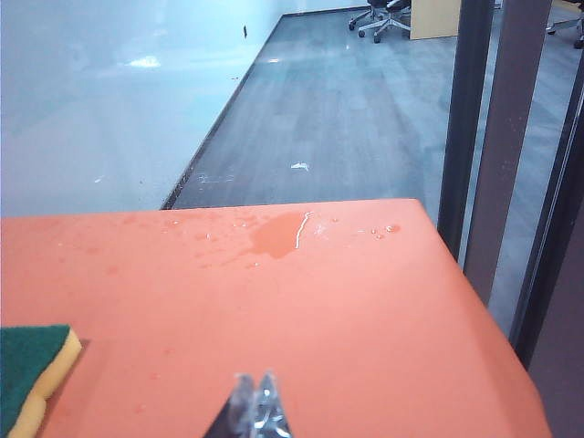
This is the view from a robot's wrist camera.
The distance from the camera to the sponge at pixel <27, 376> comes out to 28.8 centimeters.
Comparing pixel <519, 72> with pixel <36, 245>, the nearer to the camera is pixel <519, 72>.
The depth of pixel <320, 300> is 36.1 centimeters.
Measured from the camera, pixel <168, 330> is 34.8 centimeters away.
